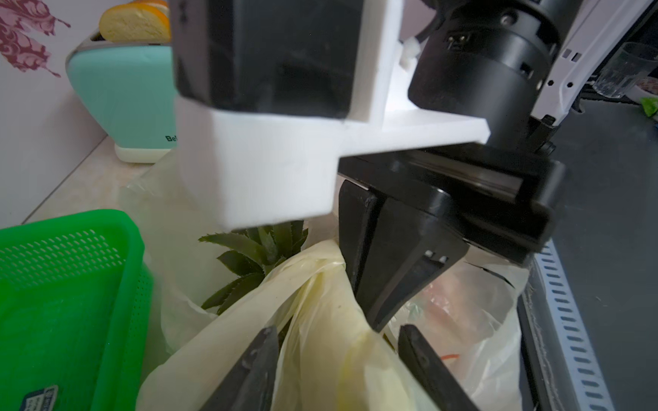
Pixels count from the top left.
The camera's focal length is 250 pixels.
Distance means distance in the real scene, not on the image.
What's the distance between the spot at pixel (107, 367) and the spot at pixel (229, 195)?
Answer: 29 cm
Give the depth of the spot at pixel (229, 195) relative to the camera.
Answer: 5 cm
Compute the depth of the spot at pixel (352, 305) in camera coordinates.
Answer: 9 cm
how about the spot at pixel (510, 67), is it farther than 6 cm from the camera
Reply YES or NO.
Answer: YES
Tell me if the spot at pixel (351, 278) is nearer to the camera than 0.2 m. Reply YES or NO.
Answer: YES
